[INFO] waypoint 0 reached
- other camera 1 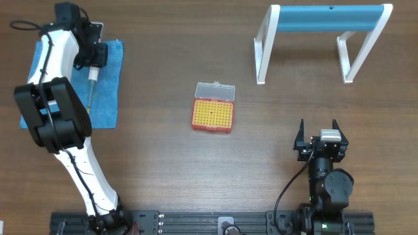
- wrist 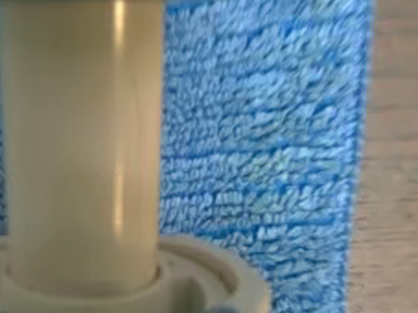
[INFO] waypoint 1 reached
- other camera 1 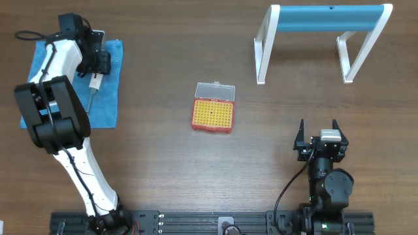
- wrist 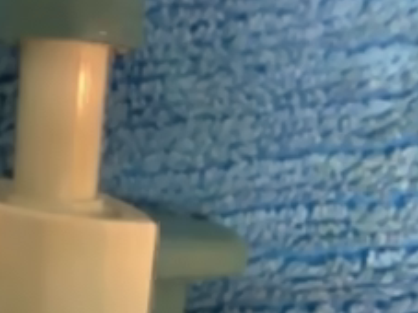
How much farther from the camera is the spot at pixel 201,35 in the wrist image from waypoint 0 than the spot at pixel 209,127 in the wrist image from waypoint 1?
21 millimetres.
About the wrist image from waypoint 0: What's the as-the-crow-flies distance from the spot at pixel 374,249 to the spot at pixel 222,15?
Approx. 57 millimetres.
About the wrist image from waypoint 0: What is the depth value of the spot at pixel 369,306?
Approx. 133 millimetres.
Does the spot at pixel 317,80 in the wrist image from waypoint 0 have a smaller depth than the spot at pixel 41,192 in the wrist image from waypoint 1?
No.
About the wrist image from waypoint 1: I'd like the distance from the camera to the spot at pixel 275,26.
Approx. 88 millimetres.
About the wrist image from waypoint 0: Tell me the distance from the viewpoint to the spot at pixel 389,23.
Approx. 127 millimetres.
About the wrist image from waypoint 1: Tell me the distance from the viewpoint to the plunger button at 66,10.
Approx. 65 millimetres.
